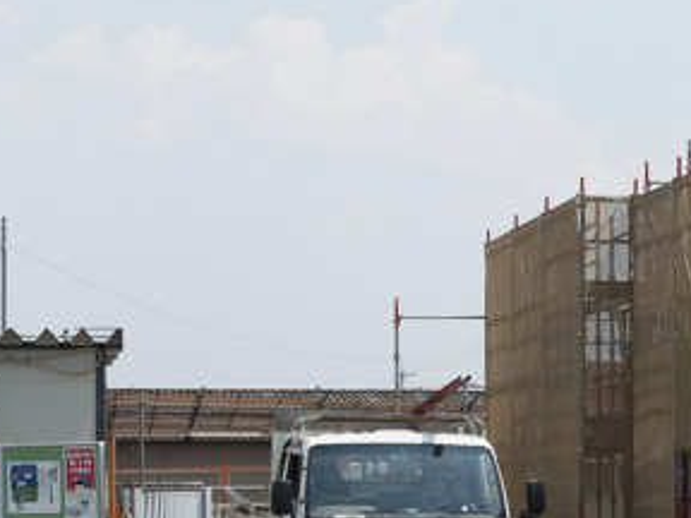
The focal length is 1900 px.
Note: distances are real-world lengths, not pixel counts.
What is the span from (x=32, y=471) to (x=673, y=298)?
31.0ft

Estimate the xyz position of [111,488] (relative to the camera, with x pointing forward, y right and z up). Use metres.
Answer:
(16.64, -2.02, -1.99)

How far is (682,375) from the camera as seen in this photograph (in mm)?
22972

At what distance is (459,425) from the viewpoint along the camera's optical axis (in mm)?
21294

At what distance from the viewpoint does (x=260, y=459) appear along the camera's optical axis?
5043cm

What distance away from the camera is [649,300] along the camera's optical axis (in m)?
24.6

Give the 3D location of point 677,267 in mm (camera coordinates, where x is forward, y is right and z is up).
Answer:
(23365, 4116, -97)

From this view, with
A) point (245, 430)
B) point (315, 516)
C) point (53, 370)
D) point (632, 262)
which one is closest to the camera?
point (315, 516)

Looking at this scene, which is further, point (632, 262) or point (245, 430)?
point (245, 430)

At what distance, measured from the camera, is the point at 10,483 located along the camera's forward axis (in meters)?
17.3

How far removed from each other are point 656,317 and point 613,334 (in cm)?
236

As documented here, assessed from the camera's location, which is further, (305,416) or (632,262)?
(632,262)

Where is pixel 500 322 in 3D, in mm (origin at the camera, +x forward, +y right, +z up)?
(30713, 2503, -1026)

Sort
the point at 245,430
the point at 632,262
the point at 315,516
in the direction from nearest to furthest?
1. the point at 315,516
2. the point at 632,262
3. the point at 245,430

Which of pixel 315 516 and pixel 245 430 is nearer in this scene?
pixel 315 516

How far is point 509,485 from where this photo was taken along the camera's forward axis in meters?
29.8

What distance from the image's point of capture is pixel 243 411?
49494 mm

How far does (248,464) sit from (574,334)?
25464mm

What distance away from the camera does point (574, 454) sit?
26070 mm

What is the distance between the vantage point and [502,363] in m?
30.5

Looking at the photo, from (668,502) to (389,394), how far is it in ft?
103

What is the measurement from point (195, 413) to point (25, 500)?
31.6 m

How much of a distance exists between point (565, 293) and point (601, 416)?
5.91ft
